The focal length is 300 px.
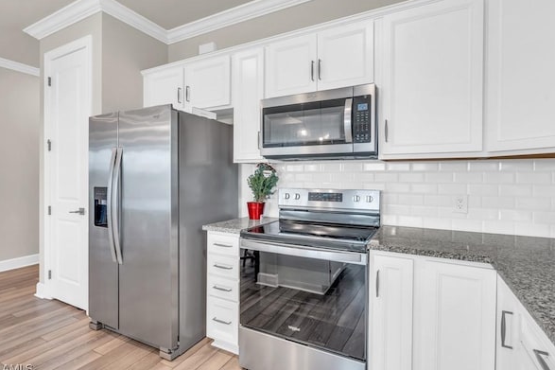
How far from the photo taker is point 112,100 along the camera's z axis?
2654 mm

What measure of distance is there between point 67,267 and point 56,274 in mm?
241

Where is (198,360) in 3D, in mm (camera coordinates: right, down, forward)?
(-543, 1189, 2068)

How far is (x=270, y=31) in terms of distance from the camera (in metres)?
2.65

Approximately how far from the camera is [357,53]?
1.94 m

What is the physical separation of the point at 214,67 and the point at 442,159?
6.05ft

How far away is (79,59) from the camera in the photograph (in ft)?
8.96

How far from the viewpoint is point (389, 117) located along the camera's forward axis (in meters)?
1.88

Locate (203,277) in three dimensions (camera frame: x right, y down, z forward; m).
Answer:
(-0.56, 0.70, 2.28)

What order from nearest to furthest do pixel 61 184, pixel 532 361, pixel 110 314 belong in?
pixel 532 361, pixel 110 314, pixel 61 184

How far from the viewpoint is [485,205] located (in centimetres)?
191

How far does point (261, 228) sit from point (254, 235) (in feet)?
0.51

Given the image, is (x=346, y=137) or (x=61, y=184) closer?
(x=346, y=137)

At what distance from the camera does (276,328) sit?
187cm

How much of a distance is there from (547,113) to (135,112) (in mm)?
2394

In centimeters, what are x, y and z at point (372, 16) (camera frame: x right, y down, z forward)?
(59, -106, 190)

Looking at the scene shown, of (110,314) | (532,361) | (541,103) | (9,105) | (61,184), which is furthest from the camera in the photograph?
(9,105)

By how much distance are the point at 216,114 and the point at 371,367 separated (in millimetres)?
2230

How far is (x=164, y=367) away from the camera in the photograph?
1975 mm

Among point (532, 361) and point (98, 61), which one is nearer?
point (532, 361)

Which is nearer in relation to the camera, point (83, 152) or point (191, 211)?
point (191, 211)

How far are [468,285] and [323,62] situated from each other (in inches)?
60.4

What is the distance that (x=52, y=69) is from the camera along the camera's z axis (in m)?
2.95
